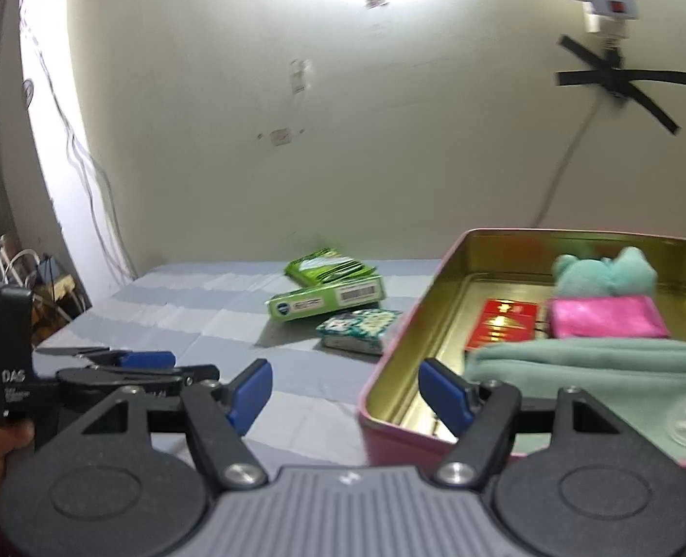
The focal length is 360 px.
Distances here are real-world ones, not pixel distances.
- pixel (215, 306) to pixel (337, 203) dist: 9 inches
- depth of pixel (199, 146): 23 inches
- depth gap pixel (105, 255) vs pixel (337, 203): 9 inches
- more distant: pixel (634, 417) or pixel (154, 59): Pixel (154, 59)
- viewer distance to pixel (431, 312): 12 inches
